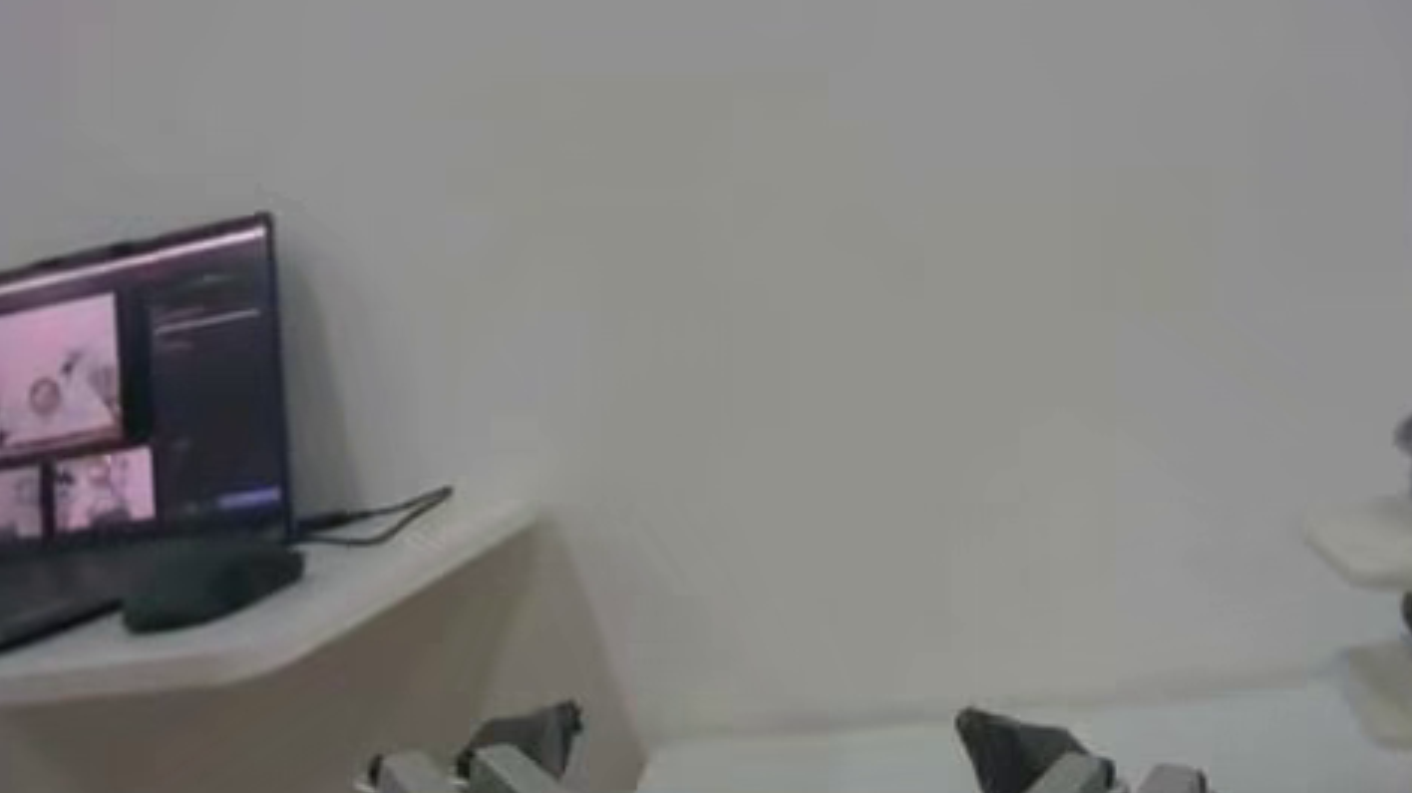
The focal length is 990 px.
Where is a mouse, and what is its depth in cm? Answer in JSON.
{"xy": [216, 576], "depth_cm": 52.1}
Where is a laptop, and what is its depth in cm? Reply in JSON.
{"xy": [97, 357], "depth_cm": 79.6}
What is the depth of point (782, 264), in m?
0.722
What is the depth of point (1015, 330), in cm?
69.4
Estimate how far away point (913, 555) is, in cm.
73.0
